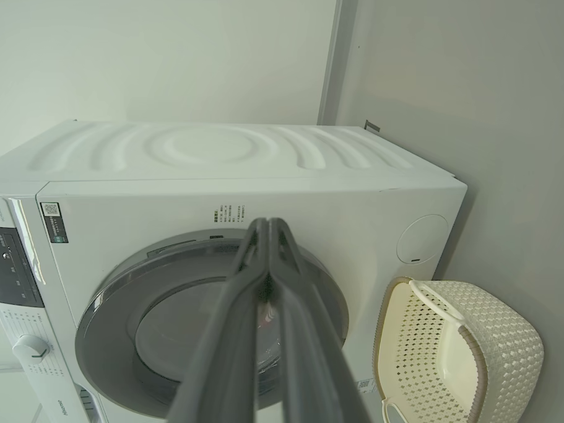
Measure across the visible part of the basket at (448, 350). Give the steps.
True size ≈ 26.3 cm
Edge pixels: (374, 350), (543, 350)
Size in pixels = 543 − 374 = 169 px
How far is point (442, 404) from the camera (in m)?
0.573
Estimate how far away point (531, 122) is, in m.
0.464
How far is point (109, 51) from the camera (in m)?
0.819
